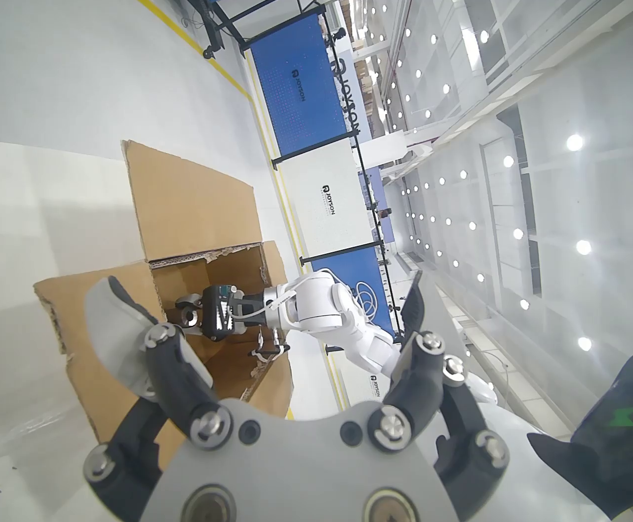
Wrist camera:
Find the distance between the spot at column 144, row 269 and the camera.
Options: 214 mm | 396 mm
214 mm
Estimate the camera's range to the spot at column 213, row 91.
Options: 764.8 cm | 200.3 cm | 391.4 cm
200.3 cm
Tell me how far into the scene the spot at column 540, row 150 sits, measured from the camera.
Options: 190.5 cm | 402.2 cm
402.2 cm
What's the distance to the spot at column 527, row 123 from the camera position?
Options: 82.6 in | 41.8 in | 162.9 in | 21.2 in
162.9 in
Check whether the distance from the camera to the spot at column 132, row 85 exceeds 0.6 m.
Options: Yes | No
Yes
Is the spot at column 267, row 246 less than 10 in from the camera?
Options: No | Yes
No
